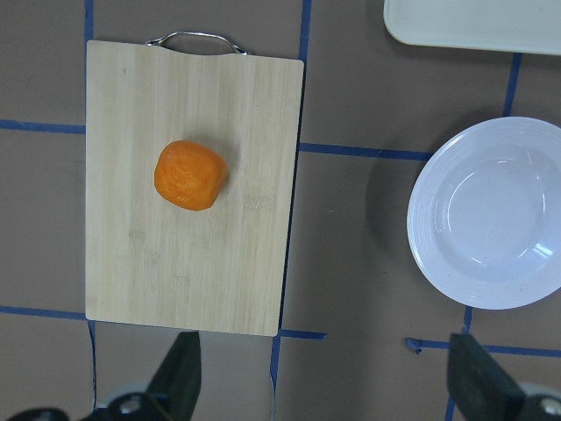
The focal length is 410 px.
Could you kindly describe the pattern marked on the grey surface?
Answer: Blue lines cross the grey surface in a grid pattern.
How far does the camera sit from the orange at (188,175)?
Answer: 41.3 centimeters
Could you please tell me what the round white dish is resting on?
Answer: The grey tabletop
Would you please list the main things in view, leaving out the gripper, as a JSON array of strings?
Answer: ["orange rounded object", "wooden board with metal handle", "round white dish", "white tray", "grey surface with blue lines"]
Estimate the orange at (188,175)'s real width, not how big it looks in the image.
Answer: 7.2 centimeters
